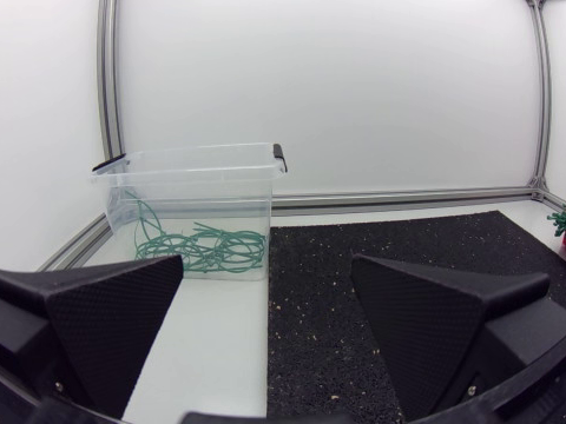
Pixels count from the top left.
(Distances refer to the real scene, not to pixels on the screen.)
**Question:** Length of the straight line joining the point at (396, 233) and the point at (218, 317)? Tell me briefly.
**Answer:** About 14.0 inches apart.

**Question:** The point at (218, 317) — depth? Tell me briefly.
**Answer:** Close to 12.4 inches.

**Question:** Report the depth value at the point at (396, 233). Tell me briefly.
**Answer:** The point at (396, 233) sits about 19.1 inches away.

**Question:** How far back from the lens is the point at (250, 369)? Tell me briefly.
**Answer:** 9.6 inches, roughly.

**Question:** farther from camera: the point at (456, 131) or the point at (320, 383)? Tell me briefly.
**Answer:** It's the point at (456, 131).

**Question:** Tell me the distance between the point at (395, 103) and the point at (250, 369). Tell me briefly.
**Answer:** Close to 24.0 inches.

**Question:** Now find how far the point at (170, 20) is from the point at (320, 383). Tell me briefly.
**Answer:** 28.0 inches or so.

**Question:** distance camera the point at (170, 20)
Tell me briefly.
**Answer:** I'd estimate 18.0 inches.

